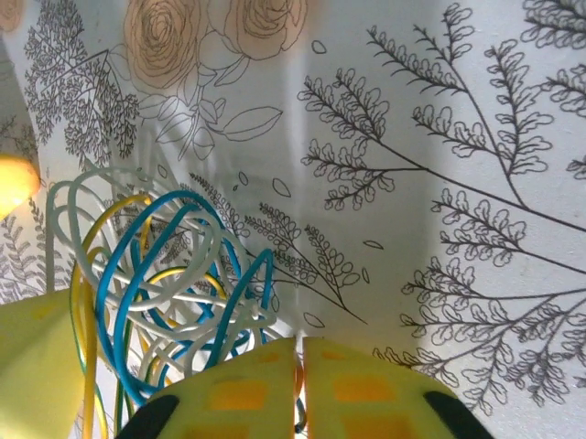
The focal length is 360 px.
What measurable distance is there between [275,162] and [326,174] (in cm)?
1.6

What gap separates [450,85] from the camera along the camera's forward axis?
0.075 m

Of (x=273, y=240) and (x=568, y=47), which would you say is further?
(x=273, y=240)

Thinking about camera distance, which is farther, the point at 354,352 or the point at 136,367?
the point at 136,367

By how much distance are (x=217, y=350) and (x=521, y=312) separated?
67 millimetres

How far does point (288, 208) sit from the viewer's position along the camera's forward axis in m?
0.097

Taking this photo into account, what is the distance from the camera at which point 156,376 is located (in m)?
0.119

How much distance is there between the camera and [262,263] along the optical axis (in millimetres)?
101

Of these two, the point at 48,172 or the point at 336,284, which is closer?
the point at 336,284

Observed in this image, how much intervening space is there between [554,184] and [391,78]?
0.131 feet

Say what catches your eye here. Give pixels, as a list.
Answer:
- cables (156, 283)

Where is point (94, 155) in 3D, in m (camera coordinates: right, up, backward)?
(-0.079, 0.025, -0.139)

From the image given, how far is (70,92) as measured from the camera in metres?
0.144

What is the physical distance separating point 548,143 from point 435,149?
2.0 centimetres

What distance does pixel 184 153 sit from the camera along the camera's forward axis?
11.5cm

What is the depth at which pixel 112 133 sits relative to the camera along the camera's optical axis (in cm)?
13.3

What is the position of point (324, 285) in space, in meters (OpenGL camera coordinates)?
(0.008, -0.017, -0.094)

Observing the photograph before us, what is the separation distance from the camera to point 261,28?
0.097 meters
